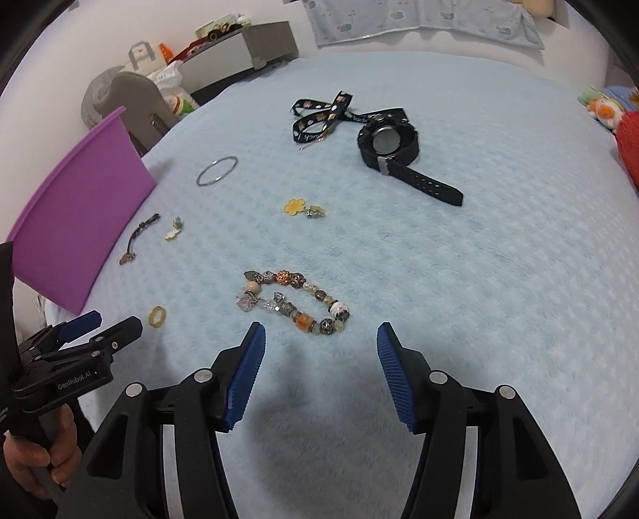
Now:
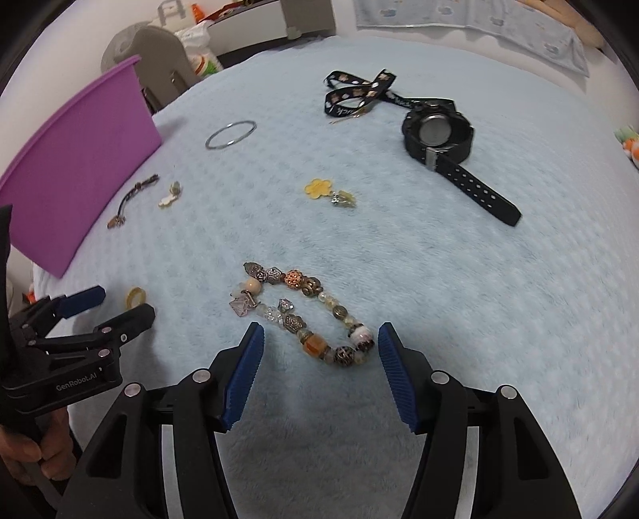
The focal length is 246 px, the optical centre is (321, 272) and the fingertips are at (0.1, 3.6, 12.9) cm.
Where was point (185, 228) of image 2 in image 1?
[193, 254]
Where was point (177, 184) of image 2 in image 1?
[179, 219]
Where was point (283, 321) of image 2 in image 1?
[279, 308]
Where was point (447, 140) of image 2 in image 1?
[398, 146]
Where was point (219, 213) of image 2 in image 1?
[218, 238]
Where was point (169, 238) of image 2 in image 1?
[180, 264]
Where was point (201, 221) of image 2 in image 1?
[205, 247]
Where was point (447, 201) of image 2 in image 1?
[399, 197]
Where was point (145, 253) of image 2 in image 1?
[160, 278]
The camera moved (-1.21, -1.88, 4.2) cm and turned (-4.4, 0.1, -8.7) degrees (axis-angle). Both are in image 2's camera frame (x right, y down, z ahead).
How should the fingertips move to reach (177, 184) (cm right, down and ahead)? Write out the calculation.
Same point in image 1: (179, 219)
Lens distortion: too large to triangulate
Depth ≈ 21.4 cm
Right of the camera ≈ -15.1 cm
Down from the camera ≈ -9.3 cm
Offset = (right, down, depth) - fingertips = (-15.1, -9.3, 21.4) - (0.1, 3.6, 12.9) = (-15.2, -12.9, 8.5) cm
Is that point where the fingertips would close? no
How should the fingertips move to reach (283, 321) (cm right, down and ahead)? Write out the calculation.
Same point in image 1: (279, 308)
Lens distortion: small
Corrected for the turn = (279, 308) rotated by (4.4, -0.1, 8.7) degrees = (275, 282)
Parallax in y = 282 - 321 = -39 px
Pixels from centre = 282 - 272 = 10 px
Depth = (focal length * move down - pixels from centre * move ahead) / parallax = (246 * (-1.88) - 10 * 4.2) / (-39) = (-462.48 - 42) / (-39) = -504.48 / (-39) = 12.9 cm
Right of the camera = (x - centre x) * depth / focal length = (283 - 321) * 12.9 / 246 = -2.0 cm
Down from the camera = (y - centre y) * depth / focal length = (321 - 272) * 12.9 / 246 = 2.6 cm
Offset = (right, down, depth) - fingertips = (-2.0, 2.6, 12.9) - (0.1, 3.6, 12.9) = (-2.1, -1.0, 0.0) cm
Is that point where the fingertips would close? maybe
